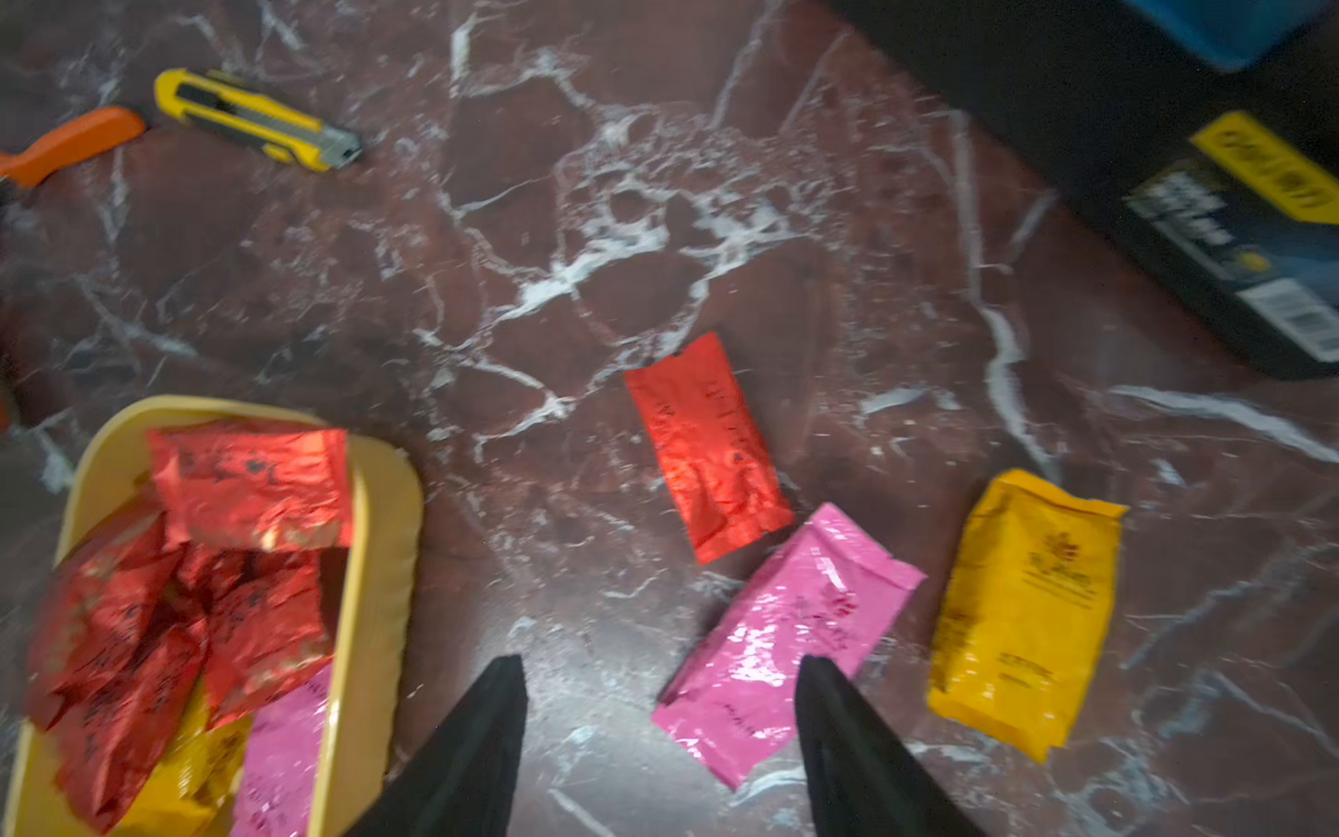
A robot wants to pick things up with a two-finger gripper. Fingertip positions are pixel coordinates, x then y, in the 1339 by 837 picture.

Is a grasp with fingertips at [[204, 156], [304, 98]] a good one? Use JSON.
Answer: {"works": true}

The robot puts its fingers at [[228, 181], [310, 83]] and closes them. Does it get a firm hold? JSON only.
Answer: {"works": true}

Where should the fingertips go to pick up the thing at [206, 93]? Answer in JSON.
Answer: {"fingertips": [[252, 167], [284, 93]]}

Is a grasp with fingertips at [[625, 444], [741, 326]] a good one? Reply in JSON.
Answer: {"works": true}

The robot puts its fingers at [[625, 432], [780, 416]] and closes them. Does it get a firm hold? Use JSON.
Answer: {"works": true}

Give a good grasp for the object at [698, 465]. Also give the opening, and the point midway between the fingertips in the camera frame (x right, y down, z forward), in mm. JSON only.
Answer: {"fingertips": [[647, 474], [772, 415]], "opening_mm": 74, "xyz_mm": [28, 17, 257]}

